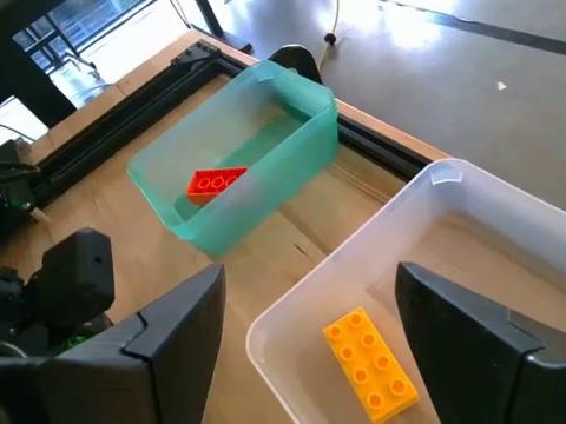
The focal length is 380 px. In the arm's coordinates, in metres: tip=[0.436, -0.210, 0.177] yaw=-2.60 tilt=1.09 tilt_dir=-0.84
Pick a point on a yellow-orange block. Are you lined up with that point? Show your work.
Yellow-orange block: at (367, 359)
Spot straight below the gripper: (388, 407)
Gap right in the picture ≈ -0.008 m
Gap up in the picture ≈ 0.028 m
Picture right, in the arm's axes = (cos(yaw), sin(yaw)) = (cos(-2.60), sin(-2.60)) = (-0.857, -0.516)
Picture up, in the arm's axes = (-sin(yaw), cos(yaw)) = (0.516, -0.857)
Move = gap right · picture right + gap up · picture up = -0.008 · (-0.857, -0.516) + 0.028 · (0.516, -0.857) = (0.021, -0.020) m
Target = tip + move = (0.436, -0.210) + (0.021, -0.020) = (0.457, -0.230) m
Distance to move = √(0.021² + (-0.020)²) = 0.029 m
Lined up (within 0.02 m)? 0.029 ≥ 0.02, so no
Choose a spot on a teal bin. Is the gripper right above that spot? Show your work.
Teal bin: at (301, 141)
Spot straight below the gripper: (388, 407)
Gap right in the picture ≈ -0.033 m
Gap up in the picture ≈ 0.208 m
Picture right, in the arm's axes = (cos(yaw), sin(yaw)) = (cos(-2.60), sin(-2.60)) = (-0.857, -0.516)
Picture up, in the arm's axes = (-sin(yaw), cos(yaw)) = (0.516, -0.857)
Move = gap right · picture right + gap up · picture up = -0.033 · (-0.857, -0.516) + 0.208 · (0.516, -0.857) = (0.136, -0.161) m
Target = tip + move = (0.436, -0.210) + (0.136, -0.161) = (0.572, -0.371) m
Distance to move = √(0.136² + (-0.161)²) = 0.211 m
Lined up (within 0.02 m)? 0.211 ≥ 0.02, so no
